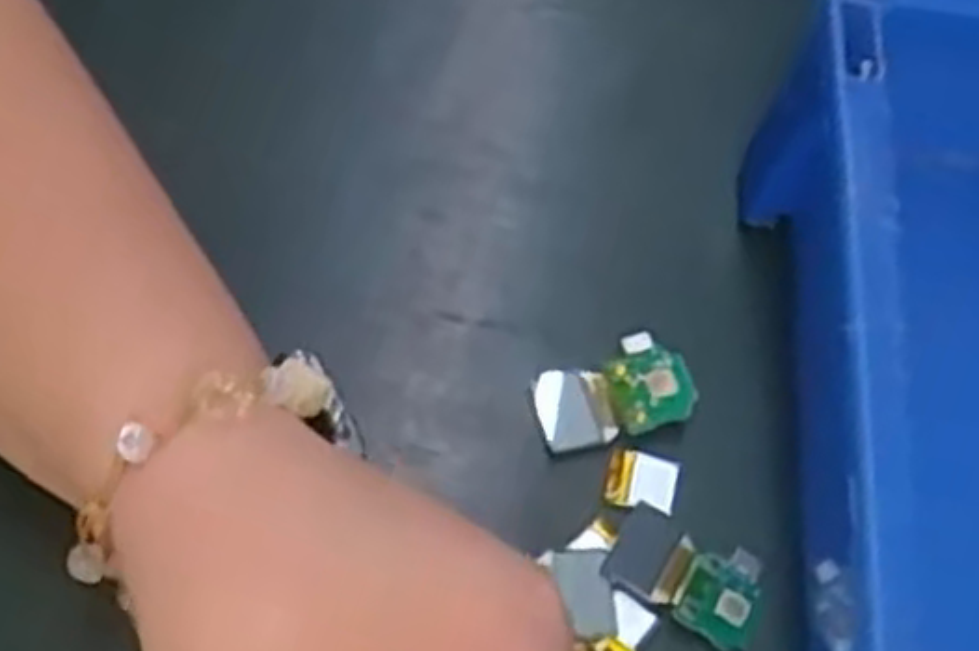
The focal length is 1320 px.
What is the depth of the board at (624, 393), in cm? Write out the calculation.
Opposite edges: (535, 417), (687, 368)
Actual size ~ 4.1 cm
Size in the image = sqrt((687 - 535)**2 + (417 - 368)**2) = 160 px
Depth = focal length * actual size / size in the image = 1320 * 4.1 / 160 = 33.8 cm
